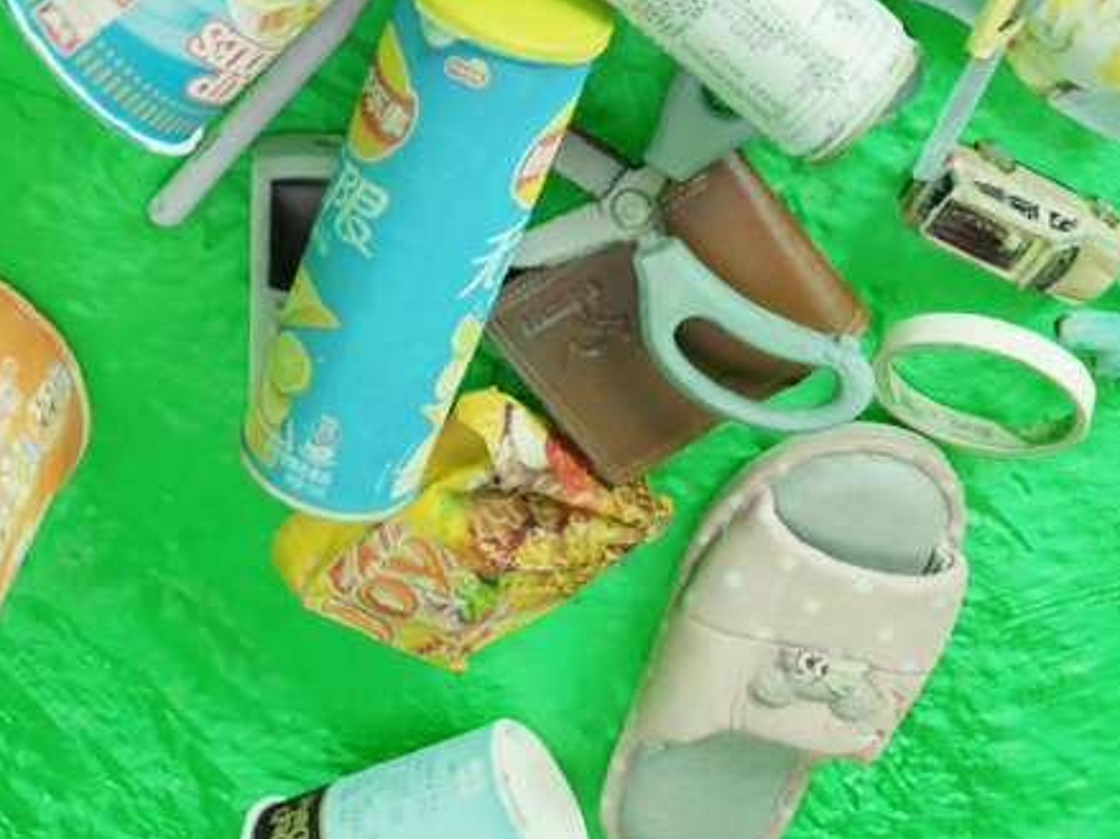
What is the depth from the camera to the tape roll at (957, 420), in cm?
89.2
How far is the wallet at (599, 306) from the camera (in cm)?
87.7
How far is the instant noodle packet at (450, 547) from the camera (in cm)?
92.4
